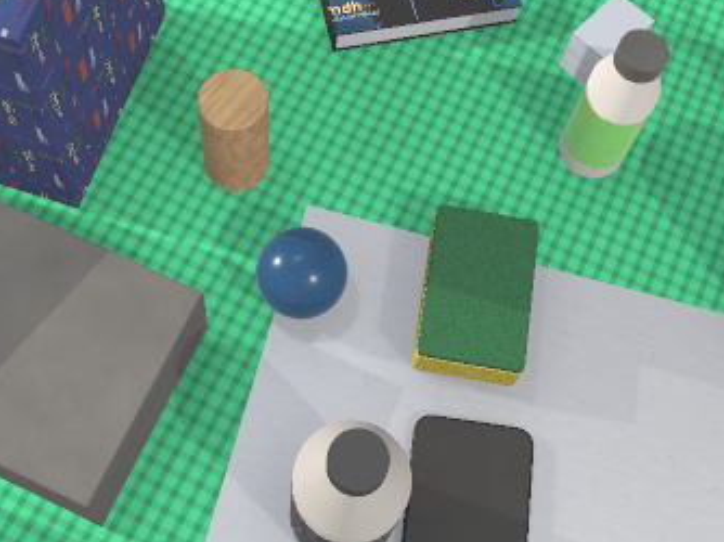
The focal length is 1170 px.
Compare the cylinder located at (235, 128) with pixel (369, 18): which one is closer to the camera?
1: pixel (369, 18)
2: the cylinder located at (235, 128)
2
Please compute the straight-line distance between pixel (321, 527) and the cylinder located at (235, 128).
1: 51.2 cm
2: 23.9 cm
2
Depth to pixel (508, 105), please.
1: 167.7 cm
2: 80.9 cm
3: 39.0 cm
2
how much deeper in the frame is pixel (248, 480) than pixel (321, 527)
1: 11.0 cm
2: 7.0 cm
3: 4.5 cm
1
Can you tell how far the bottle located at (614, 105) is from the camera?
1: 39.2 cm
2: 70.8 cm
2
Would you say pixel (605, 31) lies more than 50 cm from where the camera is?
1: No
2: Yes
2
